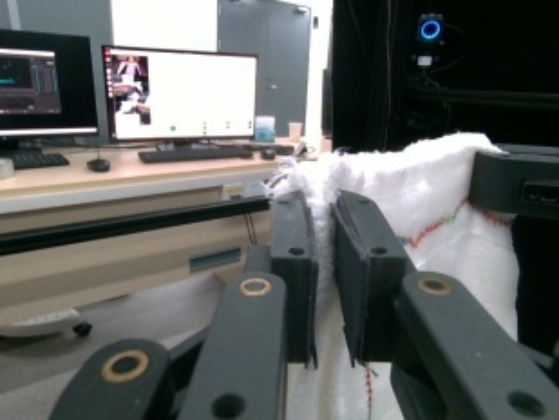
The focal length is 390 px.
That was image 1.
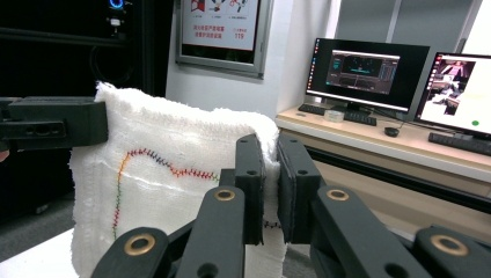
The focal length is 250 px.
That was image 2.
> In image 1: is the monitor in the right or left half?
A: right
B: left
B
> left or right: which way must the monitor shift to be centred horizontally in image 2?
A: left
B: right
A
